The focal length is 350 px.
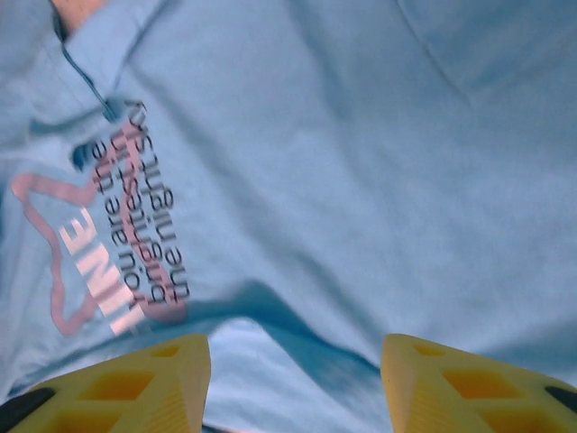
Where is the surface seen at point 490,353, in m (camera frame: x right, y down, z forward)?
(0.095, 0.063, 0.166)

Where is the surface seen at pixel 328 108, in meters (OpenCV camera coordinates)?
(0.020, -0.058, 0.182)

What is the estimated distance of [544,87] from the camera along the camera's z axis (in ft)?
0.482

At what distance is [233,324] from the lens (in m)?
0.219

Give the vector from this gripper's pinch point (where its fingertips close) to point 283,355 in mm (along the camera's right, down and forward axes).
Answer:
(-5, 46, 116)

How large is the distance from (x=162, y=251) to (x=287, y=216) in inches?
3.69

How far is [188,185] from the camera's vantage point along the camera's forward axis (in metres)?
0.221

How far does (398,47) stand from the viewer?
0.547 ft

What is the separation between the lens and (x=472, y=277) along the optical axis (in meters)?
0.165

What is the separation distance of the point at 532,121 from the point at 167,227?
20.7cm

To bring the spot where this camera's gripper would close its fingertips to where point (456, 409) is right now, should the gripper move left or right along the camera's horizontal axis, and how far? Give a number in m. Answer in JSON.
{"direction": "right", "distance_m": 0.025}

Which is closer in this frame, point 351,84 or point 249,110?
point 351,84

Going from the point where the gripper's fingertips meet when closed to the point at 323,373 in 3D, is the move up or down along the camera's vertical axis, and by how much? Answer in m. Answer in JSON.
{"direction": "down", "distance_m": 0.050}

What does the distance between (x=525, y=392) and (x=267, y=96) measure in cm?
17.5

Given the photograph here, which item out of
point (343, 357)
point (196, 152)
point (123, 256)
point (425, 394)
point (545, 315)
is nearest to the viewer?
point (425, 394)

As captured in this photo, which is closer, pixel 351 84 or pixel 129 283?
pixel 351 84

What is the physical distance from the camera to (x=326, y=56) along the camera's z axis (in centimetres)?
18.0

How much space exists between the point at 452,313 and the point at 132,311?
0.208 metres

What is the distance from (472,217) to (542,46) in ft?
0.250

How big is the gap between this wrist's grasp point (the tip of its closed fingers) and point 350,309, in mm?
103

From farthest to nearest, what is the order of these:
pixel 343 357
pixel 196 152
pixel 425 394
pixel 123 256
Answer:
pixel 123 256 > pixel 196 152 > pixel 343 357 > pixel 425 394

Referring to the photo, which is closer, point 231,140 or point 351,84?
point 351,84

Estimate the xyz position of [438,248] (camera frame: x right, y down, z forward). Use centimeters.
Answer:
(7.2, 1.4, 17.0)

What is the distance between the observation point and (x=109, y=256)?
254 millimetres

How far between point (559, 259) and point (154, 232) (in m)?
0.224

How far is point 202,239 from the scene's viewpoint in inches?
8.72

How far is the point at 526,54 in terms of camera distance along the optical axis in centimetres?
14.8
